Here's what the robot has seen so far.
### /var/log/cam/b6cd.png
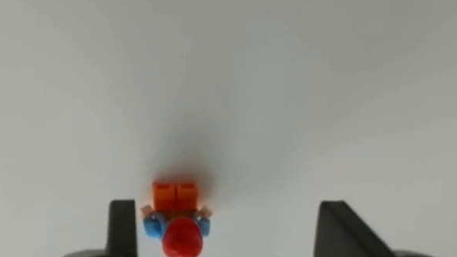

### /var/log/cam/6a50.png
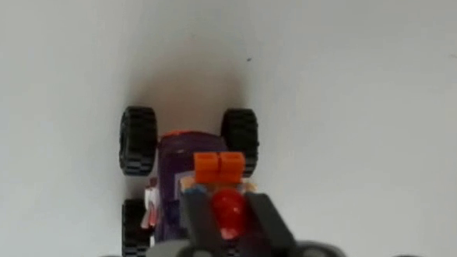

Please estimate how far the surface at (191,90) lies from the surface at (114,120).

3.4 cm.

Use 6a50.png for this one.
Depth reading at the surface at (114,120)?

23.3 cm.

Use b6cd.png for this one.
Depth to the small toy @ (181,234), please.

17.0 cm.

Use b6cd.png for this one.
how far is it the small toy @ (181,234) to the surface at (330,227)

4.2 cm.

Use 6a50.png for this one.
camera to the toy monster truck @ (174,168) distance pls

19.7 cm.

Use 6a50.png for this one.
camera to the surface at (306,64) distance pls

23.7 cm.

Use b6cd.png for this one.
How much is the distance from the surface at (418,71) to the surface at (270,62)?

4.8 cm.

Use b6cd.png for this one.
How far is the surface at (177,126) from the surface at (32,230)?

6.5 cm.

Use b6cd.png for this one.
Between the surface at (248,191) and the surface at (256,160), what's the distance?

1.2 cm.

